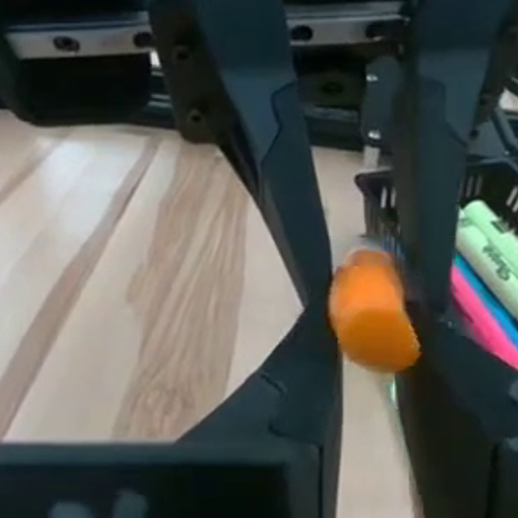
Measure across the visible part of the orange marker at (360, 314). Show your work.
Real size ≈ 1.1 cm
Edge pixels: (331, 323), (403, 302)
Size in pixels = √((403 - 331)² + (323 - 302)²) = 75 px
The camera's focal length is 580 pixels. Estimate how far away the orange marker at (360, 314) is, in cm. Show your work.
Depth = focal length × real size / size in pixels = 580 × 1.1 / 75 = 8.5 cm
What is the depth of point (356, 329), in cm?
8.3
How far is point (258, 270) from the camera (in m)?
0.35
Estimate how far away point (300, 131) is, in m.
0.12
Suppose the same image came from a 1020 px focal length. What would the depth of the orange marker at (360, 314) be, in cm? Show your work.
Depth = focal length × real size / size in pixels = 1020 × 1.1 / 75 = 15.0 cm
